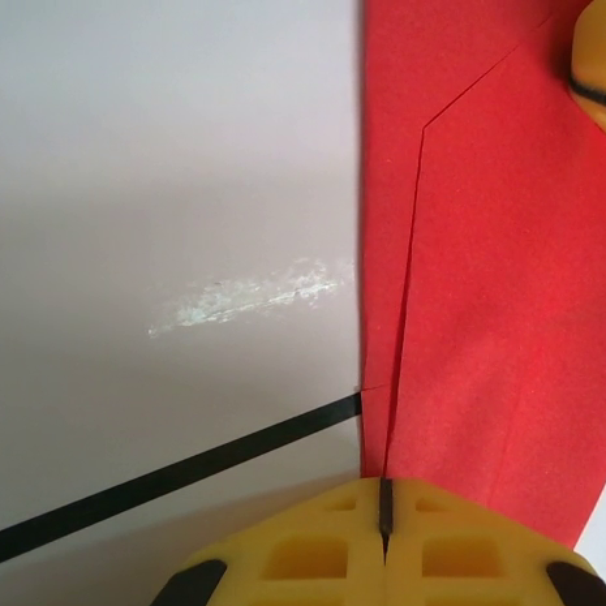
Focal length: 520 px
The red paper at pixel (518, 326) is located 4.8 cm from the end effector's fingertips.
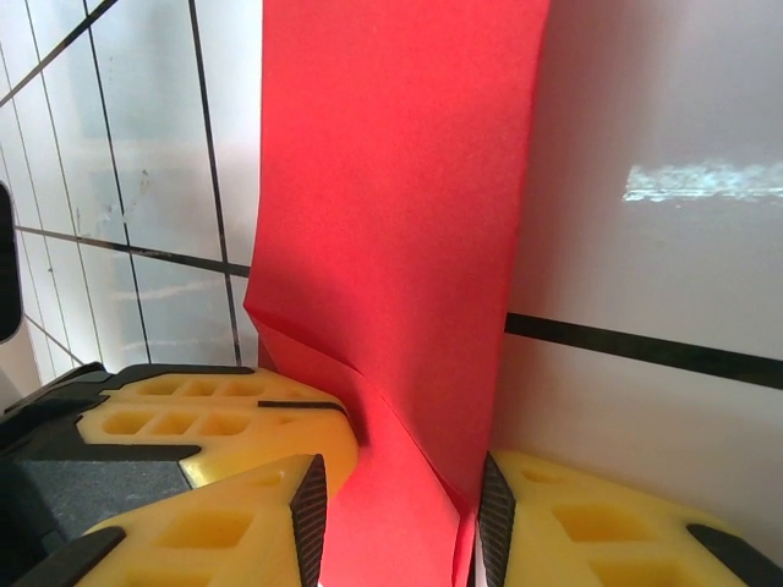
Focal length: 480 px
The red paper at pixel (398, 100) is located 7.1 cm from the end effector's fingertips.
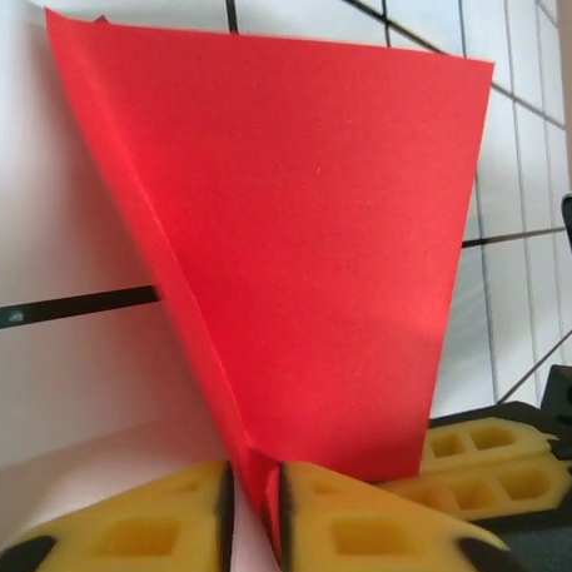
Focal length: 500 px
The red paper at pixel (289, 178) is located 6.3 cm from the end effector's fingertips.
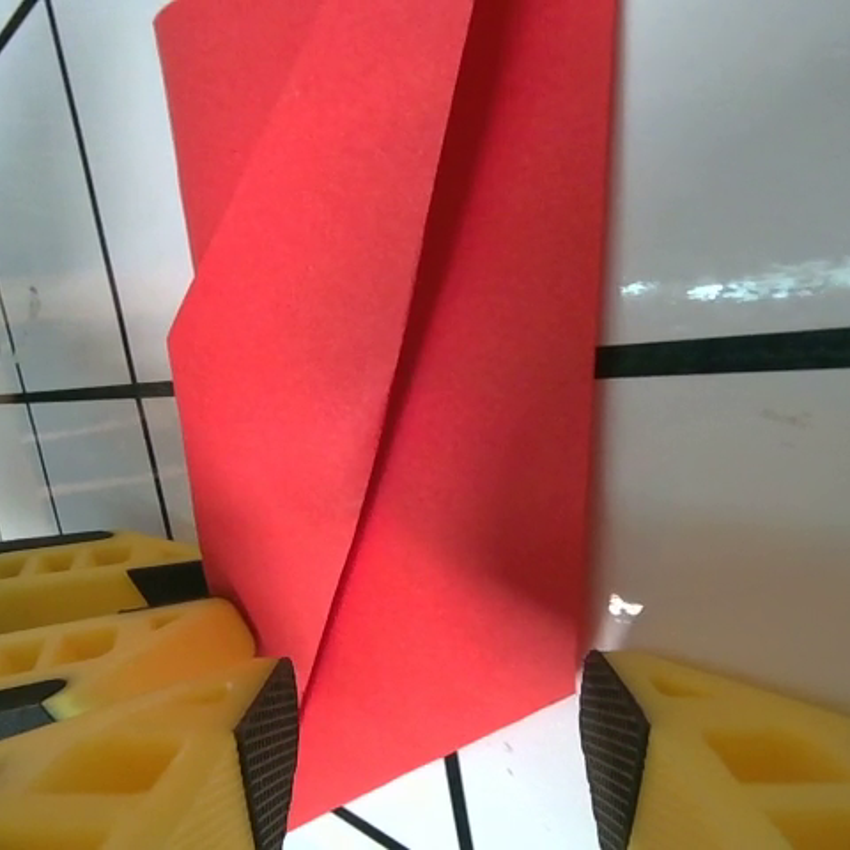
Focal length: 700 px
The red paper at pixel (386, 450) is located 3.9 cm from the end effector's fingertips.
